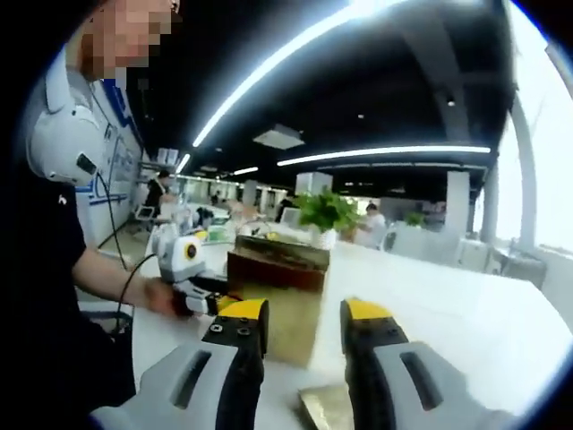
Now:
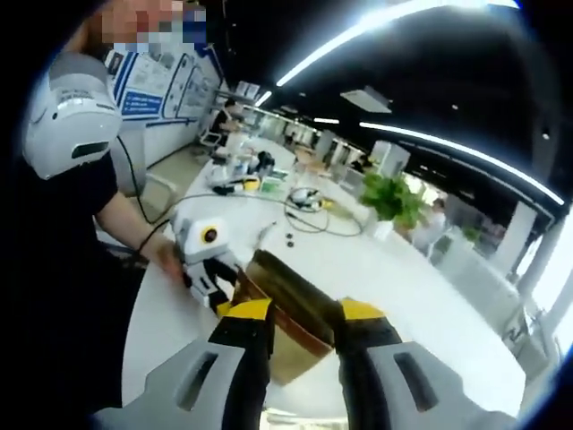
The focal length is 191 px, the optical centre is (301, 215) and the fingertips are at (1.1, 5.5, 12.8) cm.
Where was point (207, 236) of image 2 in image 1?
[189, 251]
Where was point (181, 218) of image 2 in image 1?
[163, 242]
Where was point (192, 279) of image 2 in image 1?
[185, 292]
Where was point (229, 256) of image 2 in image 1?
[209, 272]
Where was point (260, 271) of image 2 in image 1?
[250, 252]
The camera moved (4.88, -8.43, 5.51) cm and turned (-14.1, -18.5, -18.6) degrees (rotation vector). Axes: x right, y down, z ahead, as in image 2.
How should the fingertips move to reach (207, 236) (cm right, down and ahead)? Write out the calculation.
Same point in image 1: (189, 251)
Lens distortion: significant, but it mostly cancels in the depth
Corrected for the turn = (189, 251) rotated by (14.1, 18.5, 18.6) degrees = (262, 179)
Disparity in y = 179 − 236 = -57 px
Pixels from centre = 179 − 215 = -36 px
Depth = (focal length × move down − pixels from centre × move ahead) ÷ disparity = (191 × (-8.43) − (-36) × 5.51) ÷ (-57) = (-1610.13 − (-198.36)) ÷ (-57) = -1411.77 ÷ (-57) = 24.8 cm
Right of the camera ≈ -13.5 cm
Down from the camera ≈ 3.0 cm
Offset = (right, down, depth) − fingertips = (-13.5, 3.0, 24.8) − (1.1, 5.5, 12.8) = (-14.6, -2.5, 12.0) cm
Is that point where the fingertips would close? no
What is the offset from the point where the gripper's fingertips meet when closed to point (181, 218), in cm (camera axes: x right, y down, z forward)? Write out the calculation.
Same point in image 1: (163, 242)
Lens distortion: too large to triangulate
Depth by eye ≈ 22.9 cm
Right of the camera ≈ -16.9 cm
Down from the camera ≈ 0.4 cm
Offset = (right, down, depth) − fingertips = (-16.9, 0.4, 22.9) − (1.1, 5.5, 12.8) = (-18.0, -5.1, 10.1) cm
Is that point where the fingertips would close? no
